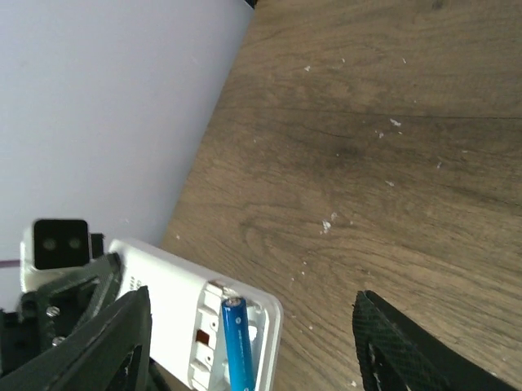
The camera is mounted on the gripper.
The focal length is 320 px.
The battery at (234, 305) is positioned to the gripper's left.
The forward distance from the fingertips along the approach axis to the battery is 24 mm.
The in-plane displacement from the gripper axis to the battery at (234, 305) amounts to 12 mm to the left and 22 mm down.
